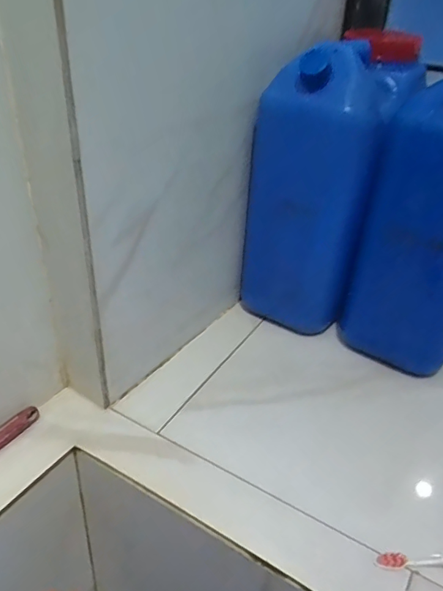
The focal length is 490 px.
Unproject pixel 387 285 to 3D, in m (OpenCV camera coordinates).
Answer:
(0.235, -0.014, 0.694)

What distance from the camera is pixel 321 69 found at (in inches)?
23.87

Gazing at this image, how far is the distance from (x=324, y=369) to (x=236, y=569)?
0.329m

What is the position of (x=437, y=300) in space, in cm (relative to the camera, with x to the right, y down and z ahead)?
(29.1, 0.7, 65.8)

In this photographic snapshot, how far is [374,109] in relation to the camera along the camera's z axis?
61.2cm

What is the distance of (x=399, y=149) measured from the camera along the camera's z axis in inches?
24.43

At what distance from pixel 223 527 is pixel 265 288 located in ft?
1.300

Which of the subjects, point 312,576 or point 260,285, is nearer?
point 312,576

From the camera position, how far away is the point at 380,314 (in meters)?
0.730

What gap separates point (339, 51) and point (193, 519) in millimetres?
588

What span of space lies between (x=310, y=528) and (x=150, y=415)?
0.308 m

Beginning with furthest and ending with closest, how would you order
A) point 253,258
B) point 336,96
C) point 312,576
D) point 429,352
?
point 253,258 → point 429,352 → point 336,96 → point 312,576

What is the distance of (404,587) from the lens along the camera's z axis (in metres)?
0.481

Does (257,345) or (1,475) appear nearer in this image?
(1,475)

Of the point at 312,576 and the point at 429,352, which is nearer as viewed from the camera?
the point at 312,576

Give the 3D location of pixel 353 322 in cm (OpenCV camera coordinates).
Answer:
(20.7, 4.2, 76.1)

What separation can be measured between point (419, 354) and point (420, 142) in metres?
0.308

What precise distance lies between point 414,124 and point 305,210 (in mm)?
180

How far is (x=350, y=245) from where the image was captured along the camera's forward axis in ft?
2.292

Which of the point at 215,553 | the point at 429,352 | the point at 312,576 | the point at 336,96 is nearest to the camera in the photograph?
the point at 312,576

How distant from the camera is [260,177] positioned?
0.729 metres

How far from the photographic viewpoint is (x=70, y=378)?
0.663 meters

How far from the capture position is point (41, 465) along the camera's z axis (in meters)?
0.576
